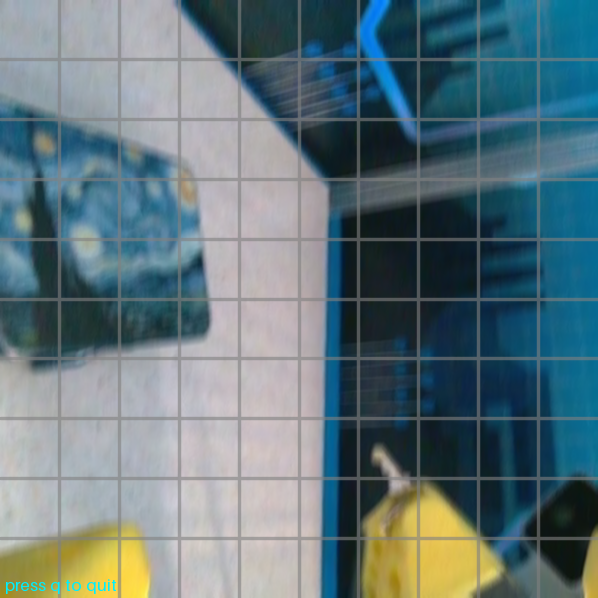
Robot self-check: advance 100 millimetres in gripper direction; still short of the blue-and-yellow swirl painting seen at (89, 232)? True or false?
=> true
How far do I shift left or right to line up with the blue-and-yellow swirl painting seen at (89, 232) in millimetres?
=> left by 160 millimetres
